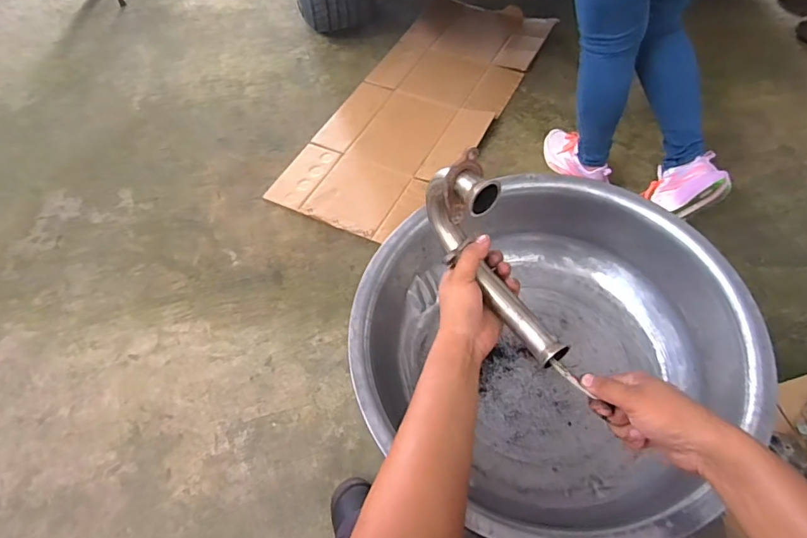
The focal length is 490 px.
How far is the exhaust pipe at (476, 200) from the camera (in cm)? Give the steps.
Edges: (468, 151), (565, 376)
True size: about 27.4 cm
Size in pixels = sqrt((565 - 468)^2 + (376 - 151)^2) = 245 px
Depth = focal length * true size / size in pixels = 490 * 27.4 / 245 = 54.8 cm
